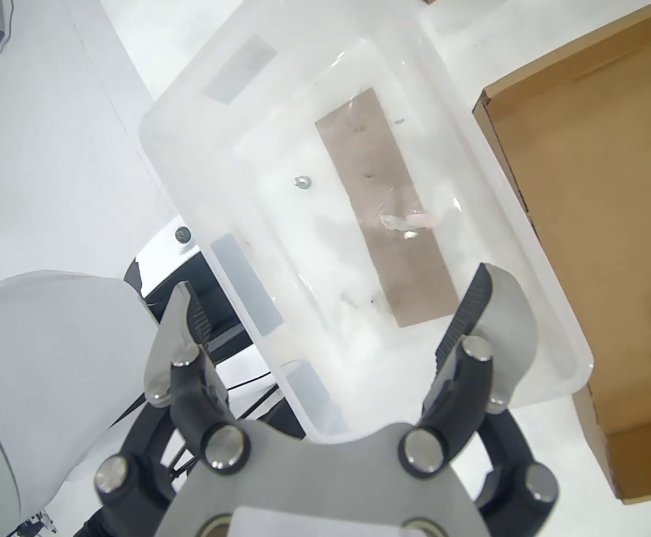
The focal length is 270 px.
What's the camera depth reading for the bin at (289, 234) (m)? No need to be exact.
approx. 0.28 metres
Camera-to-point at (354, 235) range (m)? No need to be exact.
approx. 0.26 metres
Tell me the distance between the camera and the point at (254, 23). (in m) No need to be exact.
approx. 0.17 metres
